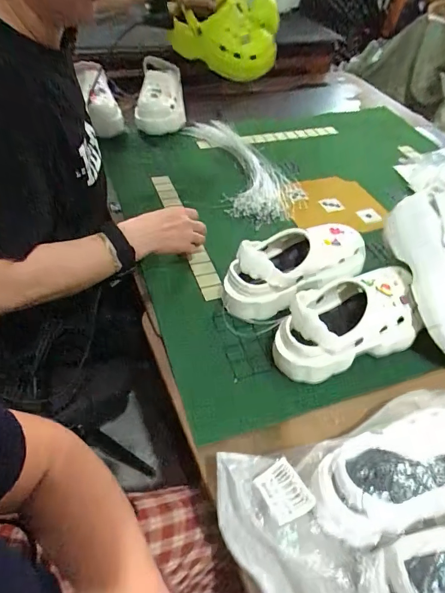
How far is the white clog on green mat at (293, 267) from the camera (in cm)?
64.4
